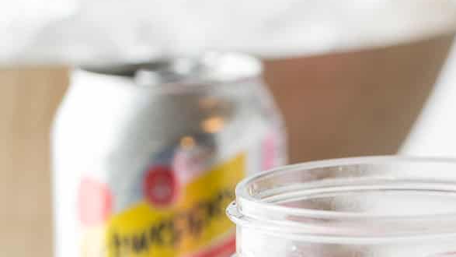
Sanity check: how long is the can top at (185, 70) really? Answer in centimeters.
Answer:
~5.6 centimeters
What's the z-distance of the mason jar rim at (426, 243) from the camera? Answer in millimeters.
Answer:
~591 millimeters
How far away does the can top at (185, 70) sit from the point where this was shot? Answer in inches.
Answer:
~30.8 inches
